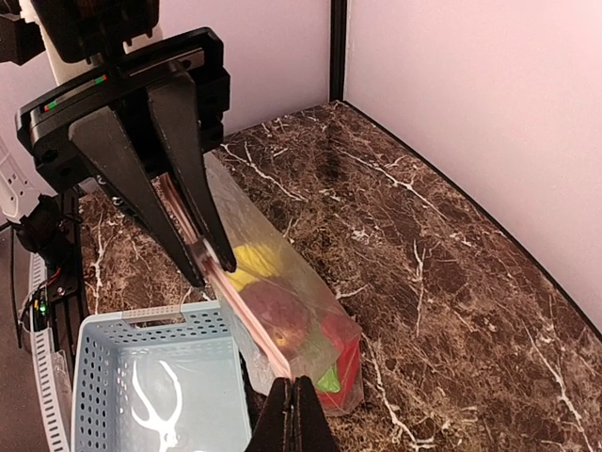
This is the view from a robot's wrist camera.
point (124, 135) distance from lens ... 11 centimetres.
point (402, 169) camera distance ... 63 centimetres.
point (392, 244) observed depth ... 51 centimetres.
point (351, 56) or point (71, 340) in front ... Point (71, 340).
point (107, 164) camera range ... 10 centimetres.
point-to-point distance point (124, 135)–point (351, 56) ... 78 centimetres.
